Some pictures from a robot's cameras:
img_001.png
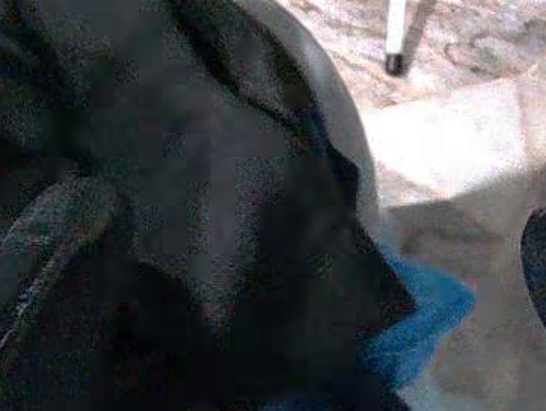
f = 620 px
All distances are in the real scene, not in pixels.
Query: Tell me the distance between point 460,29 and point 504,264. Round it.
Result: approximately 0.37 m
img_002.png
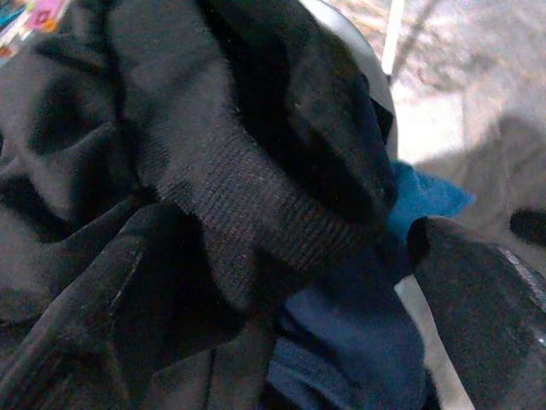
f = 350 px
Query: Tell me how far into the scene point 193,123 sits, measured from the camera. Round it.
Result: approximately 0.10 m
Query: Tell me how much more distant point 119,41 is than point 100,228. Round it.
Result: approximately 0.04 m
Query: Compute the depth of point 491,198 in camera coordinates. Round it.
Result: approximately 0.69 m
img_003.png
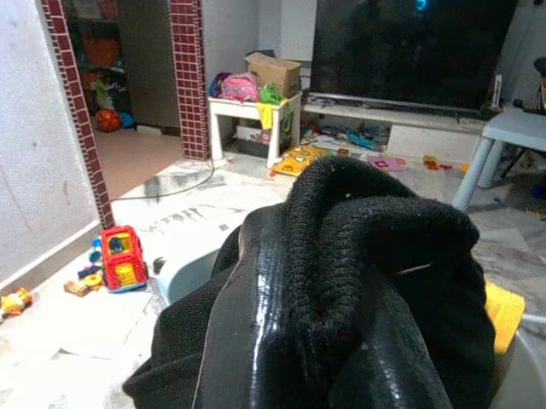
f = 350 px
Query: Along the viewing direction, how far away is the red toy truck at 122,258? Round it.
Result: approximately 1.16 m
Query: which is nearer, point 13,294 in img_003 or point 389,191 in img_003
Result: point 389,191 in img_003
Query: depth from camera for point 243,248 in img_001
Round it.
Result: approximately 0.15 m
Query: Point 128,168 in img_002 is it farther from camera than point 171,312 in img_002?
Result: yes
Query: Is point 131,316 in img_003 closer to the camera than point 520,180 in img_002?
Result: no
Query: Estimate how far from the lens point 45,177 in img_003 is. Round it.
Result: approximately 1.18 m
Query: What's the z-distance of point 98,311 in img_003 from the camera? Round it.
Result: approximately 1.13 m
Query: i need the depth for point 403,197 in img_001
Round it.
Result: approximately 0.85 m
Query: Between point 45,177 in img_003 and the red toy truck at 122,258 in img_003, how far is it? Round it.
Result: approximately 0.39 m
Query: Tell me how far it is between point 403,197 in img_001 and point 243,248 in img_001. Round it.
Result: approximately 0.72 m
